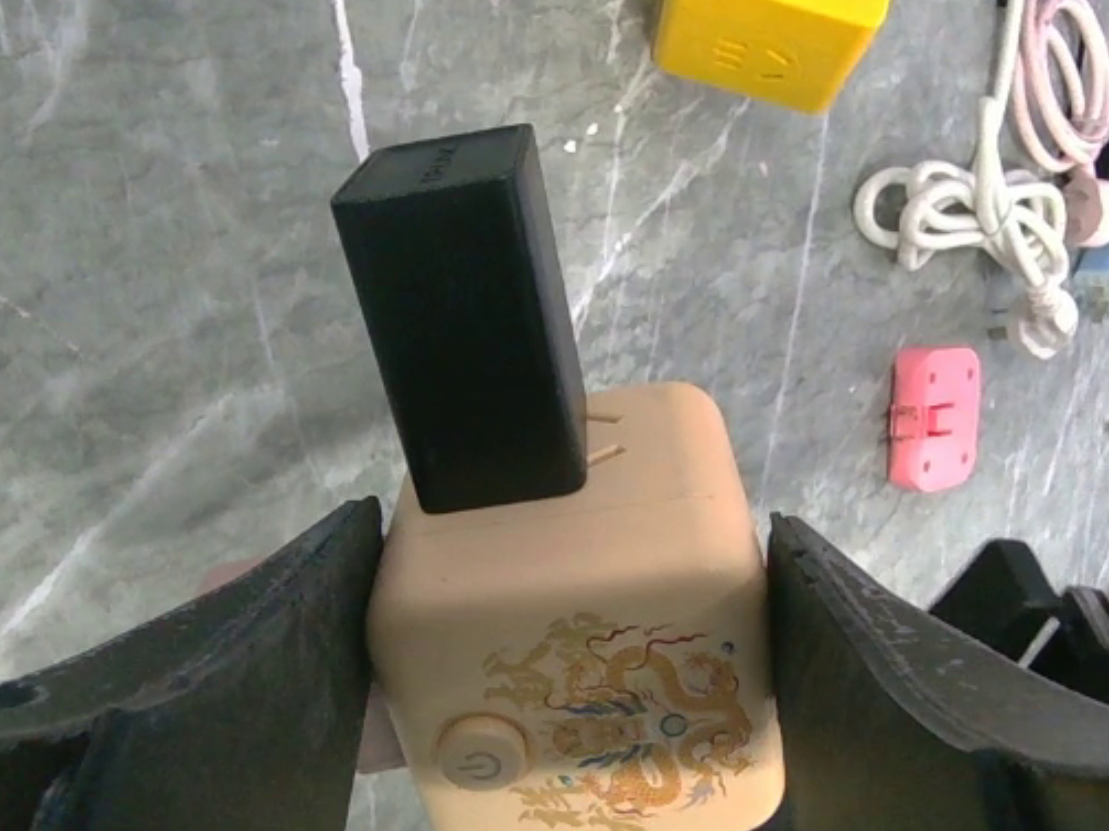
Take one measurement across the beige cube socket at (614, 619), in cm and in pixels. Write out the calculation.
Physical span ≈ 5.4 cm
Edge pixels: (372, 654), (765, 598)
Apparent span = √((765 - 372)² + (654 - 598)²) = 397 px
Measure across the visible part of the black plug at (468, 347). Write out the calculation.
Physical span ≈ 5.3 cm
Edge pixels: (426, 139), (501, 506)
Apparent span = √((501 - 426)² + (506 - 139)²) = 375 px
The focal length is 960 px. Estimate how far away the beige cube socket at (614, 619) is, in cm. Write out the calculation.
Depth = focal length · physical span / apparent span = 960 · 5.4 / 397 = 13.1 cm
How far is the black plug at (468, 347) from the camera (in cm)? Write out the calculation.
Depth = focal length · physical span / apparent span = 960 · 5.3 / 375 = 13.6 cm
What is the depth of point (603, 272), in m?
0.30
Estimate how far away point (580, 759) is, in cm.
13.7
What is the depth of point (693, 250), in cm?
33.1
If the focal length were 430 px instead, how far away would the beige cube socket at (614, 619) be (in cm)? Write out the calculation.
Depth = focal length · physical span / apparent span = 430 · 5.4 / 397 = 5.8 cm
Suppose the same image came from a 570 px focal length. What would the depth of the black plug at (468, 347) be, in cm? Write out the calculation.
Depth = focal length · physical span / apparent span = 570 · 5.3 / 375 = 8.1 cm
